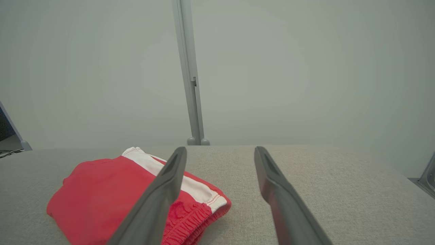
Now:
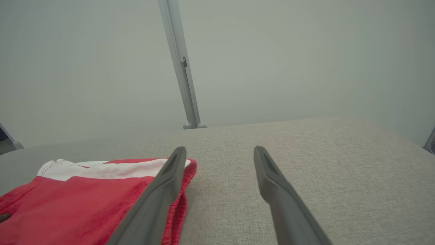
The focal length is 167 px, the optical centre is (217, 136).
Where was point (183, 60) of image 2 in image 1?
[193, 80]
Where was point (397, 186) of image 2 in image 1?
[382, 219]
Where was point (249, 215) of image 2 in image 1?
[245, 235]
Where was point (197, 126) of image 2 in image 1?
[200, 141]
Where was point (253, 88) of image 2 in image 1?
[256, 110]
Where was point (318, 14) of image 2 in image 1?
[321, 48]
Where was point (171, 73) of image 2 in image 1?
[180, 90]
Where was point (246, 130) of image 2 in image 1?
[247, 152]
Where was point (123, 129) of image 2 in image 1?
[130, 139]
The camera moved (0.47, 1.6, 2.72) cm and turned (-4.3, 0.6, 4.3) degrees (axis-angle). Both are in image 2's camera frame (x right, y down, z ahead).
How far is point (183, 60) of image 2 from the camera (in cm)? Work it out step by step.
In image 1: (193, 80)
Lens distortion: small
Corrected for the turn = (193, 80) rotated by (4.3, -0.6, -4.3) degrees = (186, 68)
Parallax in y = 68 - 60 = 8 px, too small to triangulate
Depth ≈ 60.1 cm
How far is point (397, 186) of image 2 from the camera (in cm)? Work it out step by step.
In image 1: (382, 219)
Lens distortion: too large to triangulate
Depth ≈ 19.7 cm
